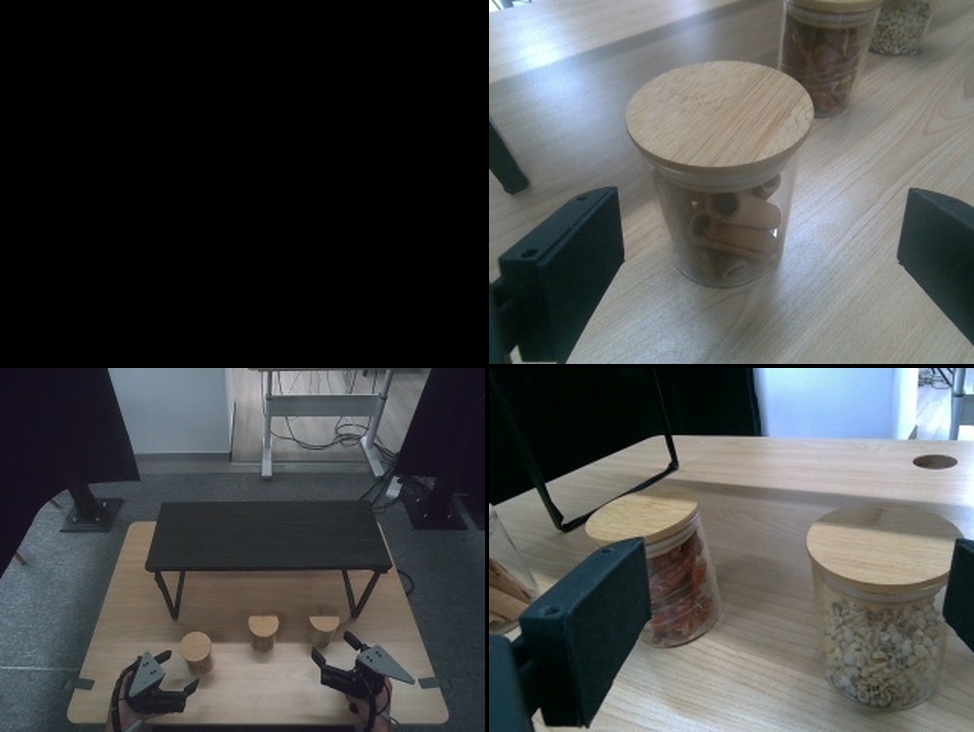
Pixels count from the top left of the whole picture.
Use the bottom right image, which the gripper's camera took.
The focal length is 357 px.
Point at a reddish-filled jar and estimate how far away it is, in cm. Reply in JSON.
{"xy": [665, 577], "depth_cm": 20.8}
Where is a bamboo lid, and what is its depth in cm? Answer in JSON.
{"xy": [882, 547], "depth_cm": 15.3}
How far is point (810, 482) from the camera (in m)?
0.430
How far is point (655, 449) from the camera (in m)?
0.654
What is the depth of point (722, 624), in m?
0.243
